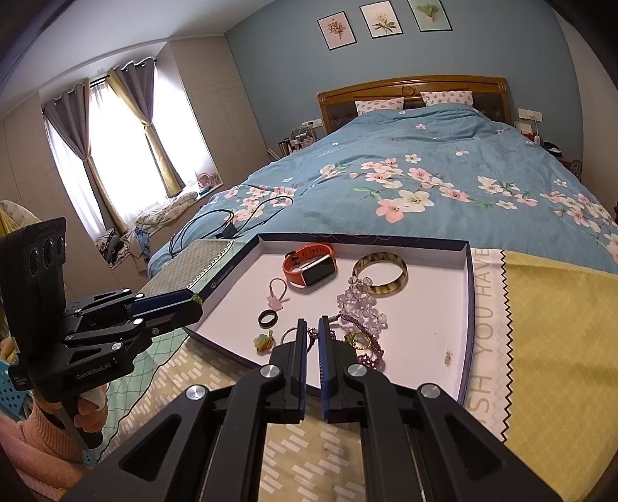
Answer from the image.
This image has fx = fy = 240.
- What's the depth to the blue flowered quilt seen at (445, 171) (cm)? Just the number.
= 65.9
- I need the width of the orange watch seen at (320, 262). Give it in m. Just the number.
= 0.063
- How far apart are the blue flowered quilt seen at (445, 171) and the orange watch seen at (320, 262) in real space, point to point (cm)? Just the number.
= 66.7
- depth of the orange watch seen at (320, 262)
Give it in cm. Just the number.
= 27.3
